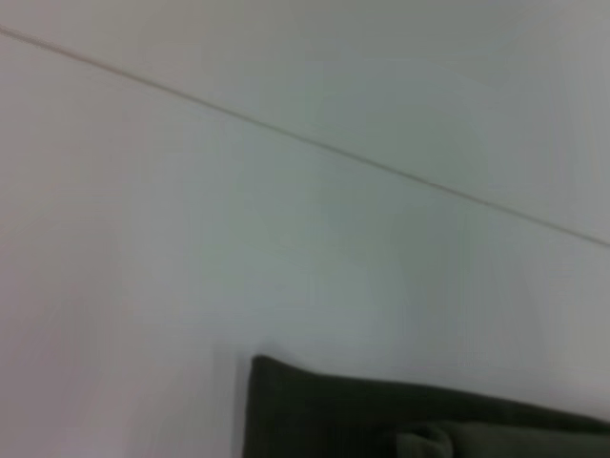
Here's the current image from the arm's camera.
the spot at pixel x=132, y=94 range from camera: 286 millimetres
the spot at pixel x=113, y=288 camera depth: 236 millimetres
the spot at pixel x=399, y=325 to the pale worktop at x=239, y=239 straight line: 90 millimetres
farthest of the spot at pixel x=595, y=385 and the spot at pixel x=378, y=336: the spot at pixel x=595, y=385
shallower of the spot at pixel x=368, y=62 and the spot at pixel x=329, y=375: the spot at pixel x=329, y=375
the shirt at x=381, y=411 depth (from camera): 253 millimetres
